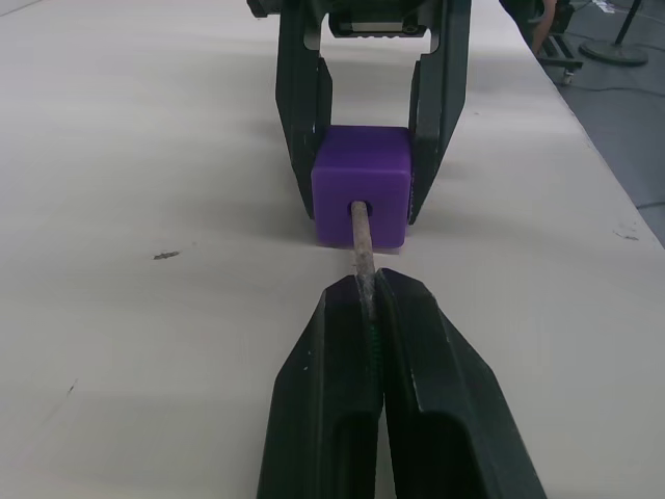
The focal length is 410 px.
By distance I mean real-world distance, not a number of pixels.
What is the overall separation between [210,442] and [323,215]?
69 millimetres

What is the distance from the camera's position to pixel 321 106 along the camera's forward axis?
0.431 ft

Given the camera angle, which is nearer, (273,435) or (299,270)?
(273,435)

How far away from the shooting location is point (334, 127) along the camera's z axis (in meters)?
0.138

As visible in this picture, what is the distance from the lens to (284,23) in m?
0.129

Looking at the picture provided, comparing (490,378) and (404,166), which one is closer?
(490,378)

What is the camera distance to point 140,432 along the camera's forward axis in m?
0.091

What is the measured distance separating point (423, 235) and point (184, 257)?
7.9cm

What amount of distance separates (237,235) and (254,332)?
1.58 inches

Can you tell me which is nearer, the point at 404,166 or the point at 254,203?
the point at 404,166

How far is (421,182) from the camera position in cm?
12.7

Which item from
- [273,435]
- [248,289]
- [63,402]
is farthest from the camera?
[248,289]

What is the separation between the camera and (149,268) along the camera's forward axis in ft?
0.418

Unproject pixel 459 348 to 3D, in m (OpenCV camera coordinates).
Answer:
(0.022, 0.017, 0.069)

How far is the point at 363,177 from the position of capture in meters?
0.117

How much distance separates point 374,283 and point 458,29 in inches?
3.26

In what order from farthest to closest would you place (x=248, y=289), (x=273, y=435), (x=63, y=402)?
1. (x=248, y=289)
2. (x=63, y=402)
3. (x=273, y=435)

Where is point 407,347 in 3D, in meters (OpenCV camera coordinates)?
(0.012, 0.016, 0.067)

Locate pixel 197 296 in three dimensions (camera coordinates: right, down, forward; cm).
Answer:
(-3.9, 1.4, 11.9)

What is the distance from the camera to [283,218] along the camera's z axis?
14.4 centimetres

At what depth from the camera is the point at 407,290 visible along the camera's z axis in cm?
8.1

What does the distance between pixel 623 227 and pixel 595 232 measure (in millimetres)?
12

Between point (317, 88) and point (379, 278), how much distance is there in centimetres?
6.9
